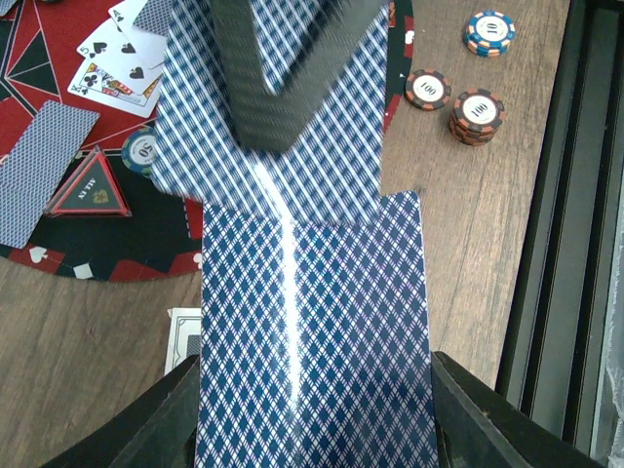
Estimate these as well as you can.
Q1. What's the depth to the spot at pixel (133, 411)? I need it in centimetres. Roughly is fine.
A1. Roughly 7 centimetres

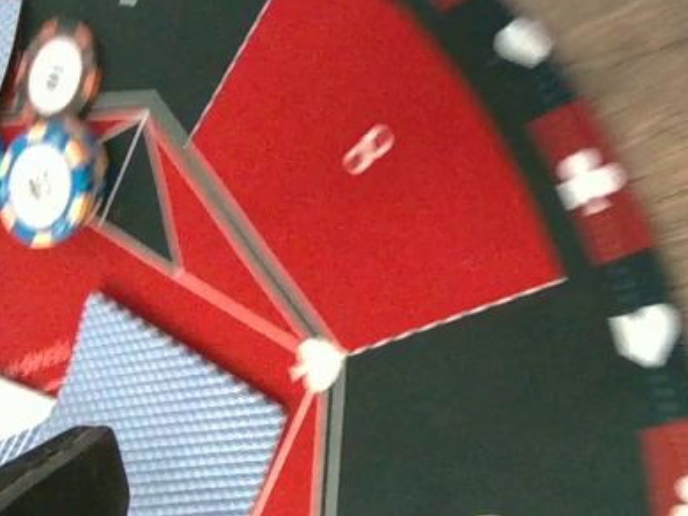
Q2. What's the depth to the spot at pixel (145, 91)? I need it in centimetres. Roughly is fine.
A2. Roughly 25 centimetres

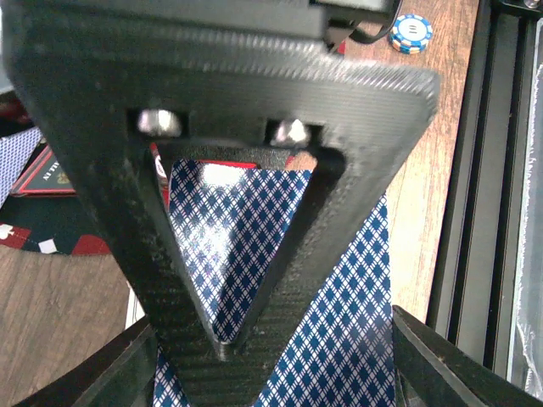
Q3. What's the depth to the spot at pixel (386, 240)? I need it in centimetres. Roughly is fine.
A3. Roughly 9 centimetres

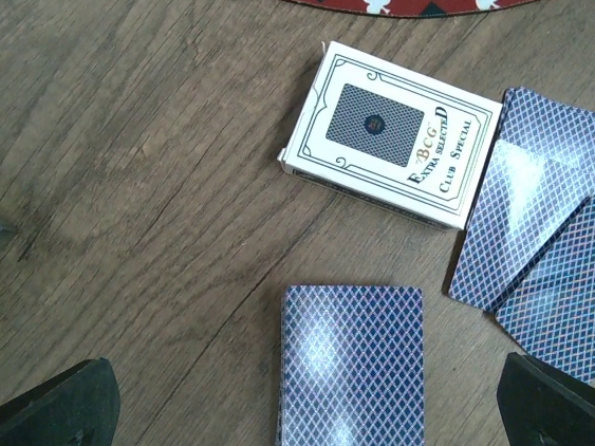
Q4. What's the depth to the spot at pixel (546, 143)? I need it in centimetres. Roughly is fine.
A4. Roughly 21 centimetres

